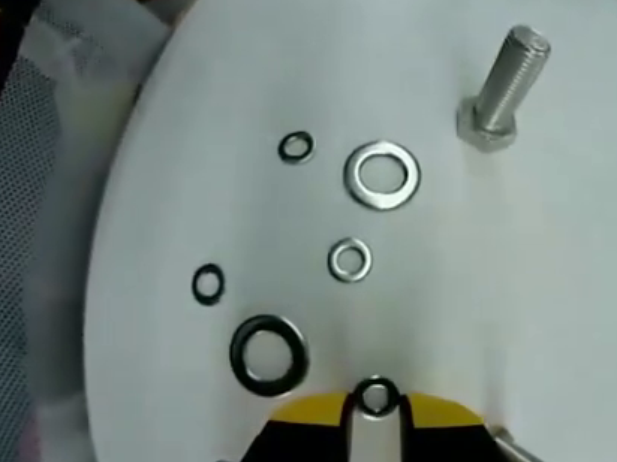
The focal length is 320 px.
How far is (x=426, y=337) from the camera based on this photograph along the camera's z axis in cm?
12.0

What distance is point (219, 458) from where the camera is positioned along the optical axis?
0.383ft

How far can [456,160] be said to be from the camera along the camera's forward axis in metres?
0.142

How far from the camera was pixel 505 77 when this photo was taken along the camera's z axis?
0.103m

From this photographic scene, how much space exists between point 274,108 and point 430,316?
134 millimetres

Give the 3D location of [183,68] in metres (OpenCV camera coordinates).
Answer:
(-0.095, -0.119, 0.198)

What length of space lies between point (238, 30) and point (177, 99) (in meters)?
0.072

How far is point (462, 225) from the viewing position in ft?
0.432

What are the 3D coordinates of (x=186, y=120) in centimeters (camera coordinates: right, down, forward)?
(-7.7, -6.8, 17.8)

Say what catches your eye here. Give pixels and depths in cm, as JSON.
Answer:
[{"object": "small washers", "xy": [210, 283], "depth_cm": 14.3}, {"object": "small washer", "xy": [378, 398], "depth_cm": 11.5}]

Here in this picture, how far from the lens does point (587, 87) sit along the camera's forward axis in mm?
146

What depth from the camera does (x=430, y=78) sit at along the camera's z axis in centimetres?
16.1

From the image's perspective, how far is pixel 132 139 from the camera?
0.603 ft

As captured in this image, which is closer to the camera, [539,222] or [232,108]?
[539,222]

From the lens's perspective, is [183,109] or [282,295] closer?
[282,295]

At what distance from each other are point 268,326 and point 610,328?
17.1 cm

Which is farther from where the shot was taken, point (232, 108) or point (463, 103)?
point (232, 108)

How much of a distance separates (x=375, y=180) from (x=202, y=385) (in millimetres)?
125
